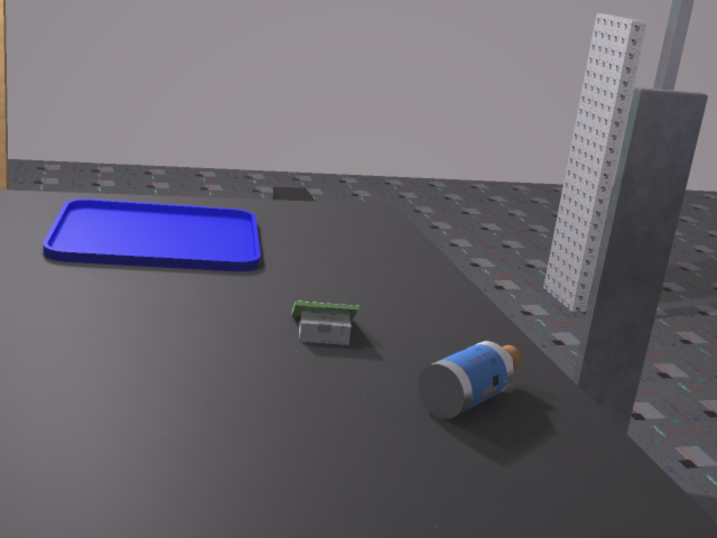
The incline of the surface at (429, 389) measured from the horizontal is 90 deg.
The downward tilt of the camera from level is 20 deg.
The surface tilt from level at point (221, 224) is 0 deg.
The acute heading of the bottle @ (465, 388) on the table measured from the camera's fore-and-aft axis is 38 deg.
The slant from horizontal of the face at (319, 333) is 90 deg.
